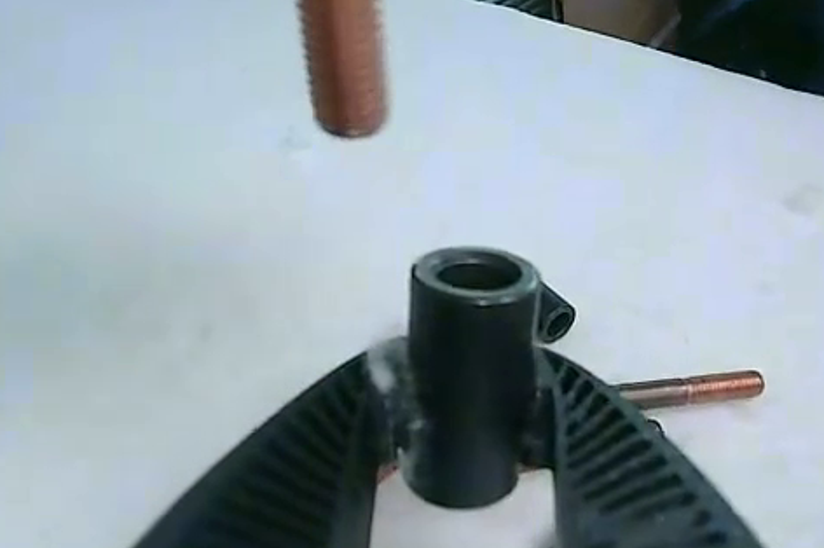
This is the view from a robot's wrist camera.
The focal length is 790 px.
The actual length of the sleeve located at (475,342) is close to 4.0 centimeters.
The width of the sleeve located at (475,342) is 1.9 centimeters.
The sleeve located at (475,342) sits 11.0 centimeters from the camera.
